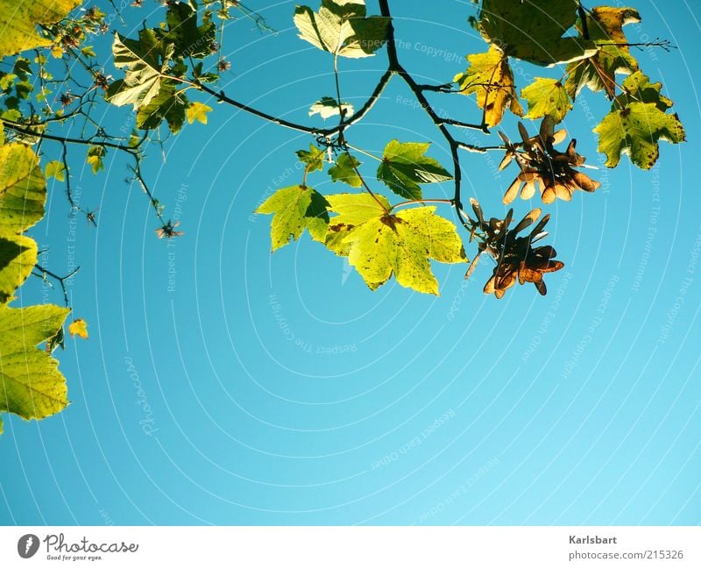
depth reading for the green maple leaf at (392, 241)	604 mm.
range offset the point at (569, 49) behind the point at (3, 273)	139 mm.
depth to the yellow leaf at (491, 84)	635 mm.
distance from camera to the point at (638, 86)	676 mm.
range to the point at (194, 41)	736 mm.
